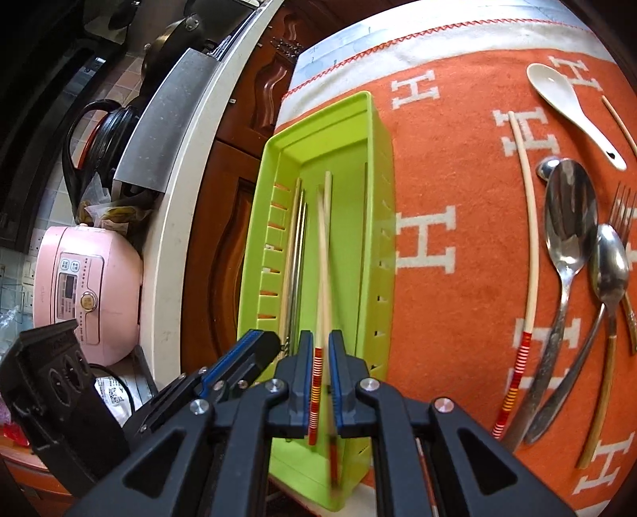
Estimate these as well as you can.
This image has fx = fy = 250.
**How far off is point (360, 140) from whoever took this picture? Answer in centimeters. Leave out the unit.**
18.9

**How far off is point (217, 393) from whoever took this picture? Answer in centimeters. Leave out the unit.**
10.6

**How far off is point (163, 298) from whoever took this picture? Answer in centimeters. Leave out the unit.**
24.7

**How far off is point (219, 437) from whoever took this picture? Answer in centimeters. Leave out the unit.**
6.2

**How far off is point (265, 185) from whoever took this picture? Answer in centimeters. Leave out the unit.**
20.9

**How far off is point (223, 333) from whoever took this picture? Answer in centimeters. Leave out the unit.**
33.3

